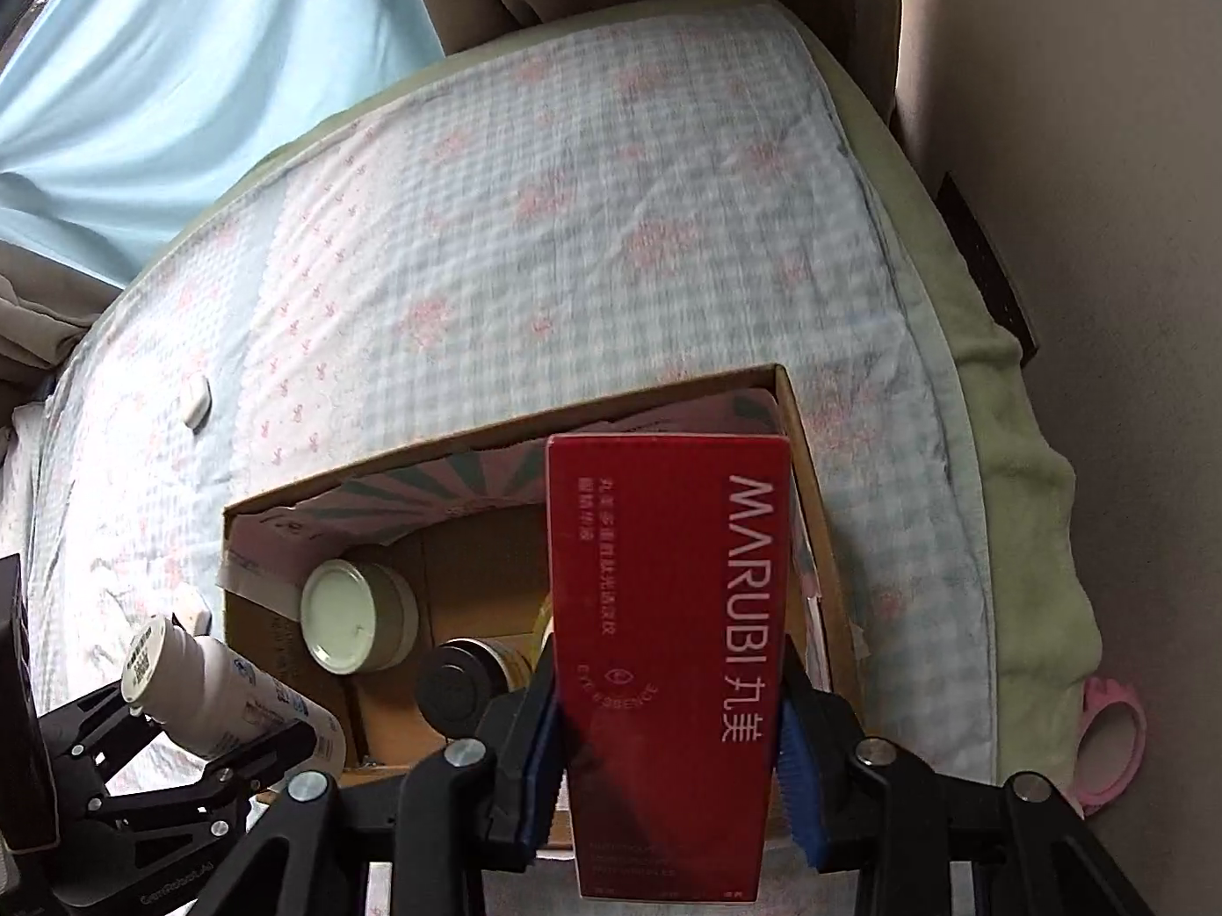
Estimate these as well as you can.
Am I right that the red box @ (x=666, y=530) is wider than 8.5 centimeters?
no

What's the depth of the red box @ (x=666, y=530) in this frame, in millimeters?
89 millimeters or so.

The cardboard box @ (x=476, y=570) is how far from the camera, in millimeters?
Roughly 305 millimeters.

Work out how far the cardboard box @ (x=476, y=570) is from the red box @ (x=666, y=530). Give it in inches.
9.6 inches

